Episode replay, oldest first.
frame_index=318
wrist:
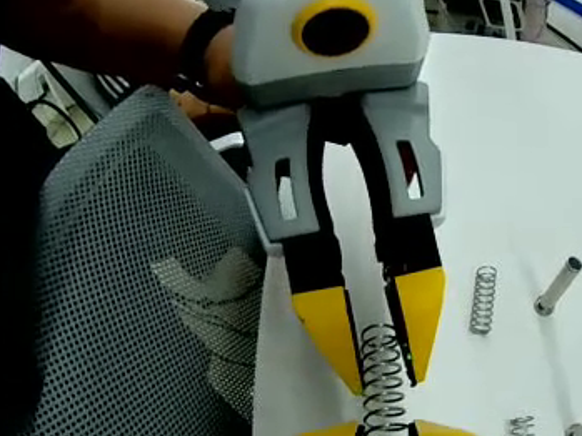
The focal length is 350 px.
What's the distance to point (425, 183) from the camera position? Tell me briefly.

Point (425, 183) sits 13.3 centimeters from the camera.

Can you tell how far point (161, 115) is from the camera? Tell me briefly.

The camera depth at point (161, 115) is 24.6 centimeters.

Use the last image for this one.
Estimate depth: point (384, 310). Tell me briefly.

The z-distance from the camera to point (384, 310) is 23.6 centimeters.

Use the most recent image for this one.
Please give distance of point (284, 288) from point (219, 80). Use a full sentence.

The real-world distance between point (284, 288) and point (219, 80) is approximately 15.8 centimeters.

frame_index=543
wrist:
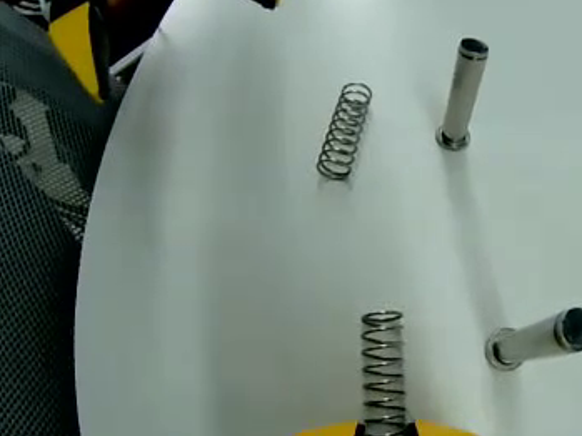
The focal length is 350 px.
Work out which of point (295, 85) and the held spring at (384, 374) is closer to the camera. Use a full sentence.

Of point (295, 85) and the held spring at (384, 374), the one in front from the camera's view is the held spring at (384, 374).

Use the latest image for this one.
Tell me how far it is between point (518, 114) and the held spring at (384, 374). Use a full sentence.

The Euclidean distance from point (518, 114) to the held spring at (384, 374) measures 14.8 centimeters.

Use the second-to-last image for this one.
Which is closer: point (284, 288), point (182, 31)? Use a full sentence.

The nearer to the camera, of point (284, 288) and point (182, 31), is point (182, 31).

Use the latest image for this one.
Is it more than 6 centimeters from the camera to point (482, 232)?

yes

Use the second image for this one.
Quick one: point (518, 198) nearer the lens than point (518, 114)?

yes

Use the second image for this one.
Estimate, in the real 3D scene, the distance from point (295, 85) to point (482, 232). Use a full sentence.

The vector from point (295, 85) to point (482, 232) has a length of 13.0 centimeters.

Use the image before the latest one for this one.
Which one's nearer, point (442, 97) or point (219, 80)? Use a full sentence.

Of point (219, 80) and point (442, 97), the one nearer the lens is point (219, 80).

